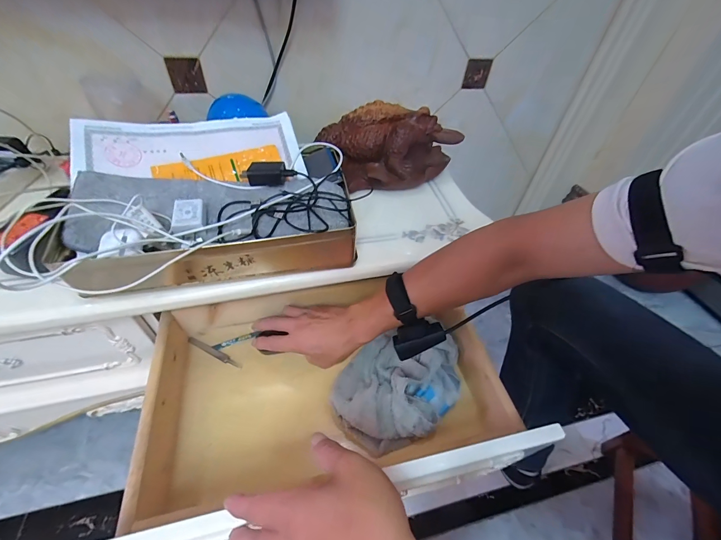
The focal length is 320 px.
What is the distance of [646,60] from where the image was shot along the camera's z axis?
0.792 m

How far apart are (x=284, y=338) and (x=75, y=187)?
0.322 meters

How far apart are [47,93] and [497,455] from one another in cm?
87.7

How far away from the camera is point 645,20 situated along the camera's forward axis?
2.347 feet

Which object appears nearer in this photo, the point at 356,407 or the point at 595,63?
the point at 356,407

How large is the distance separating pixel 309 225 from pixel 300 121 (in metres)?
0.388

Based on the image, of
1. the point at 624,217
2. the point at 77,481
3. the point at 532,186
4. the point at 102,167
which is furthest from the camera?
the point at 532,186

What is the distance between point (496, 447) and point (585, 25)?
3.441 feet

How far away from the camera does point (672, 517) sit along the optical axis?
0.656 m

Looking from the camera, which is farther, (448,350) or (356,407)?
(448,350)

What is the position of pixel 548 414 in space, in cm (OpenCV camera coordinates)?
(32.5, 25.0, 54.8)

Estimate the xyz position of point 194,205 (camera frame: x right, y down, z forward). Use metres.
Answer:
(-0.211, -0.083, 0.401)

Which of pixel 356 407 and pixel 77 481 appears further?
pixel 77 481

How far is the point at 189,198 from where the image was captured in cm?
42.2

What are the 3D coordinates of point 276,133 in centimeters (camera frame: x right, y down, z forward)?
(-13.7, -22.1, 51.0)

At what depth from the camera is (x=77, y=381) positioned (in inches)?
20.66

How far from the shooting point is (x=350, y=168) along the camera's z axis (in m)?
0.575

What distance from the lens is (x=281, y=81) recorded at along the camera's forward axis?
0.632 m

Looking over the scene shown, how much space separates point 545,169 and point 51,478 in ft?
4.874

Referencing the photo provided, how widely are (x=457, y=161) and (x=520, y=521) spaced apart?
0.913 metres

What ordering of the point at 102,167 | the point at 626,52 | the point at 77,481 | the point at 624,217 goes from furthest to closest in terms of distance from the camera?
the point at 626,52 > the point at 77,481 > the point at 102,167 > the point at 624,217

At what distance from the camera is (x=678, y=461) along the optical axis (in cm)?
44.0

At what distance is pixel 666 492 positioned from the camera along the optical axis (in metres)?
0.687
